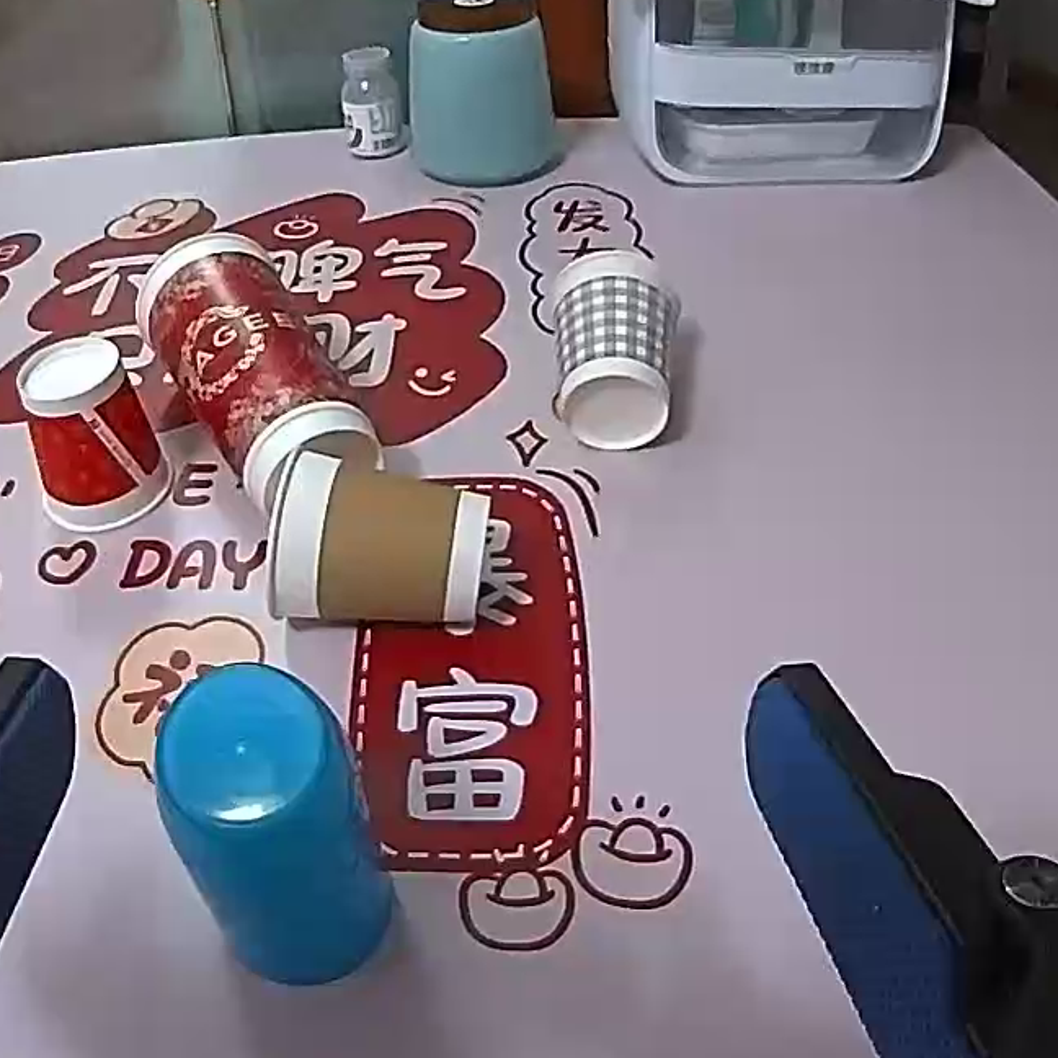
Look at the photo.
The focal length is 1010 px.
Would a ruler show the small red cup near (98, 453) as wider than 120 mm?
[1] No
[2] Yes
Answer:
[1] No
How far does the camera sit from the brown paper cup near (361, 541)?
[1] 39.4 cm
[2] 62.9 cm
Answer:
[1] 39.4 cm
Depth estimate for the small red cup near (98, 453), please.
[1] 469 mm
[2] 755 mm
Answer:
[1] 469 mm
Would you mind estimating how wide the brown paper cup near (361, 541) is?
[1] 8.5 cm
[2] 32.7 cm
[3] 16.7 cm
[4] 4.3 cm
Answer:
[1] 8.5 cm
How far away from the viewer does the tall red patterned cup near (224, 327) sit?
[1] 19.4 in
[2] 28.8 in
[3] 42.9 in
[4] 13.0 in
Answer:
[1] 19.4 in
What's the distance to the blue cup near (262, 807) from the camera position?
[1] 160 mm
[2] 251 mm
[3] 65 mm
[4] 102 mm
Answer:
[2] 251 mm
